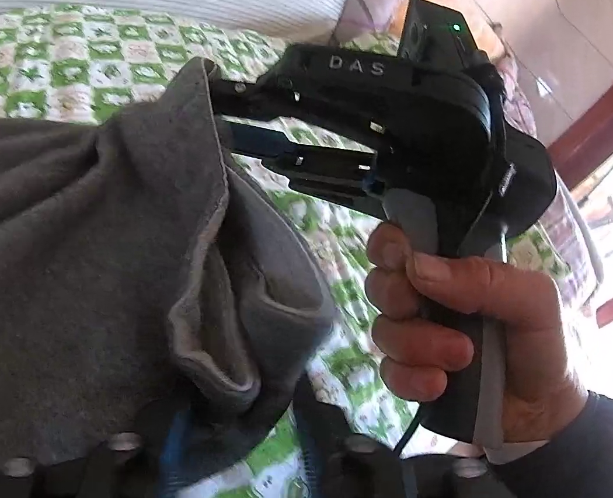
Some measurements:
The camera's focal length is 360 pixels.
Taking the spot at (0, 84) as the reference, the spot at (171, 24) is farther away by 17.2 cm.
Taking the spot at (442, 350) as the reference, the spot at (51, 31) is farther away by 13.1 cm.
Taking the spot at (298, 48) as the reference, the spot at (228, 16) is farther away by 36.8 cm.
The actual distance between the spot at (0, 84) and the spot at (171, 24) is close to 23.9 cm.
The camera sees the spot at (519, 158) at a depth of 11.5 cm.
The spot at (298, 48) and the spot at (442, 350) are 12.4 cm apart.
